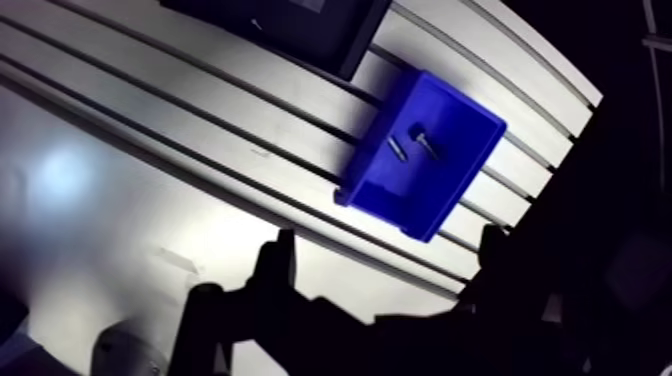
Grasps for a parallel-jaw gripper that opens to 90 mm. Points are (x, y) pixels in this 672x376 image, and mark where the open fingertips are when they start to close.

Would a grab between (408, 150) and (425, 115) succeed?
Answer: Yes

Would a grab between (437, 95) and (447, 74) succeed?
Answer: Yes

